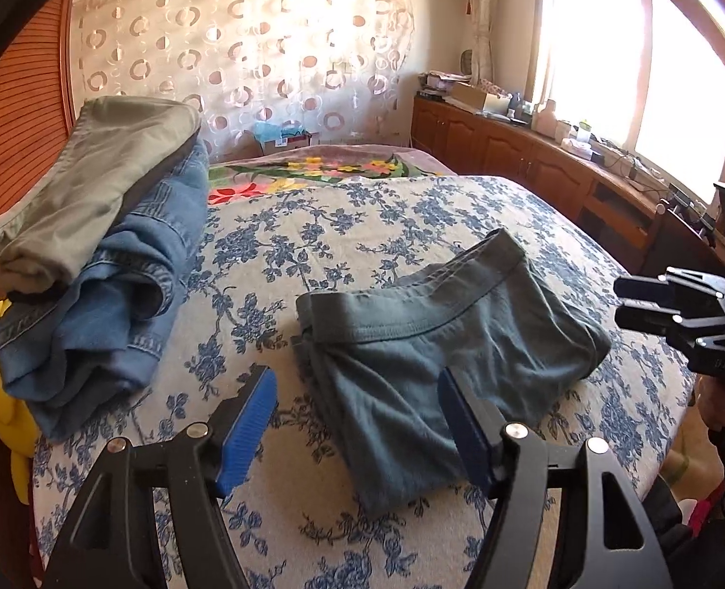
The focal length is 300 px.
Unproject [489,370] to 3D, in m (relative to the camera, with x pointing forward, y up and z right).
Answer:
(0.163, -0.045, 0.076)

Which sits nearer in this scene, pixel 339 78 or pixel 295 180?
pixel 295 180

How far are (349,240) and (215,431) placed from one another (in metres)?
0.246

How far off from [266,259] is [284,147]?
1658 millimetres

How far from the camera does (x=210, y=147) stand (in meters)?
1.588

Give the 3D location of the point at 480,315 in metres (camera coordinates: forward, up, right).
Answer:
(0.192, -0.014, 0.079)

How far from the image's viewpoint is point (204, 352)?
0.616 feet

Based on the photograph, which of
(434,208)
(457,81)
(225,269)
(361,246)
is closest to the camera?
(225,269)

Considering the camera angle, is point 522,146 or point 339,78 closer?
point 522,146

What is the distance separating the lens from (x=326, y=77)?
160.6cm

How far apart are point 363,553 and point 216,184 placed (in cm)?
122.7

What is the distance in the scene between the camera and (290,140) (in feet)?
5.426

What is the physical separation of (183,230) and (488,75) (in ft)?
7.666

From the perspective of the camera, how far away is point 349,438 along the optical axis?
0.449 ft

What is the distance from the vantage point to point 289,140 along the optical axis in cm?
165.4

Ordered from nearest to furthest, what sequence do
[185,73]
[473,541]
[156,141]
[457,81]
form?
1. [473,541]
2. [156,141]
3. [185,73]
4. [457,81]

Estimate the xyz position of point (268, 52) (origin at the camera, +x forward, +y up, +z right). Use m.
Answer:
(1.341, 1.507, -0.570)

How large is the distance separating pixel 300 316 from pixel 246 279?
78 mm

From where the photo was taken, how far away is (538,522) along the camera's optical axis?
0.040 m

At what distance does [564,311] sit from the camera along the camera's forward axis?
0.601ft

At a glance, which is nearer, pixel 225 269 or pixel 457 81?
pixel 225 269

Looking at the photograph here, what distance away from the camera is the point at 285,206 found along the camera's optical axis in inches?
13.60

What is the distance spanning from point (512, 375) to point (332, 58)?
83.28 inches
